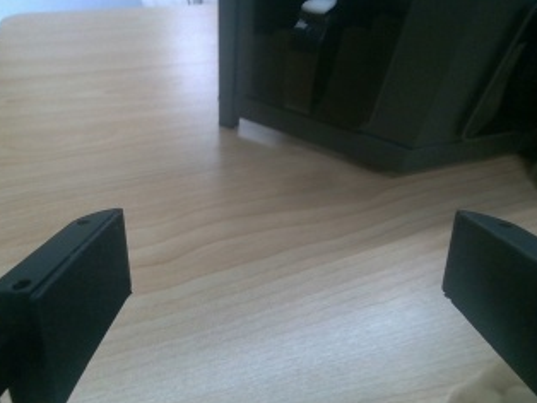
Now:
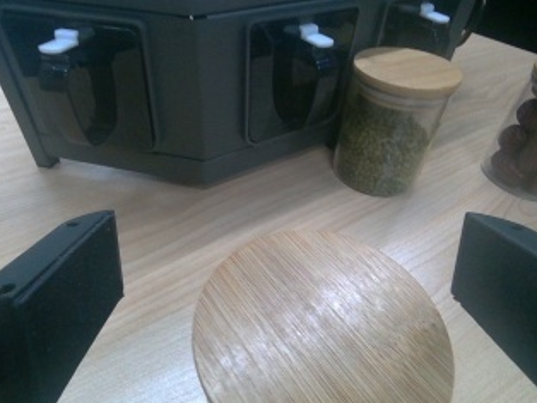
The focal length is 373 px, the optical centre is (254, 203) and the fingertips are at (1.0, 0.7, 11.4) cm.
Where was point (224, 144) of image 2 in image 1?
[438, 134]
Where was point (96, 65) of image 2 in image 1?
[335, 29]
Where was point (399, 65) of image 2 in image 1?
out of view
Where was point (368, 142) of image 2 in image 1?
out of view
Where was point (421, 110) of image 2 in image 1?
out of view
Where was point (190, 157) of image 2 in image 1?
[396, 143]
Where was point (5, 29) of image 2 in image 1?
out of view
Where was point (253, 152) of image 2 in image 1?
[458, 148]
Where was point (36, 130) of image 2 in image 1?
[234, 89]
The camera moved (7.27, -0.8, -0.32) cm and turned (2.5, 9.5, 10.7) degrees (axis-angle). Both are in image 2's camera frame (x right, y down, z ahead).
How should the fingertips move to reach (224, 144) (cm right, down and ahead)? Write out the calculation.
Match in image 1: (438, 134)
Lens distortion: small
Without the rotation = (438, 134) rotated by (-2.5, -9.5, -10.7) degrees = (352, 129)
Disparity in x = 352 - 224 = 128 px
Pixels from centre = 352 - 254 = 98 px
Depth = (focal length · move right - pixels from centre · move ahead) / disparity = (373 · 7.27 - 98 · (-0.32)) / 128 = (2711.71 - (-31.36)) / 128 = 2743.07 / 128 = 21.4 cm
Right of the camera = (x - centre x) · depth / focal length = (224 - 254) · 21.4 / 373 = -1.7 cm
Down from the camera = (y - centre y) · depth / focal length = (144 - 203) · 21.4 / 373 = -3.4 cm
Offset = (right, down, depth) - fingertips = (-1.7, -3.4, 21.4) - (1.0, 0.7, 11.4) = (-2.7, -4.1, 10.0) cm
Between the fingers? no
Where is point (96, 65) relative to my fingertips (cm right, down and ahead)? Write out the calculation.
Match in image 1: (335, 29)
Lens distortion: small
Without the rotation = (335, 29) rotated by (-2.5, -9.5, -10.7) degrees = (241, 45)
Disparity in x = 241 - 96 = 145 px
Pixels from centre = 241 - 254 = -13 px
Depth = (focal length · move right - pixels from centre · move ahead) / disparity = (373 · 7.27 - (-13) · (-0.32)) / 145 = (2711.71 - 4.16) / 145 = 2707.55 / 145 = 18.7 cm
Right of the camera = (x - centre x) · depth / focal length = (96 - 254) · 18.7 / 373 = -7.9 cm
Down from the camera = (y - centre y) · depth / focal length = (65 - 203) · 18.7 / 373 = -6.9 cm
Offset = (right, down, depth) - fingertips = (-7.9, -6.9, 18.7) - (1.0, 0.7, 11.4) = (-8.9, -7.6, 7.3) cm
Between the fingers? no
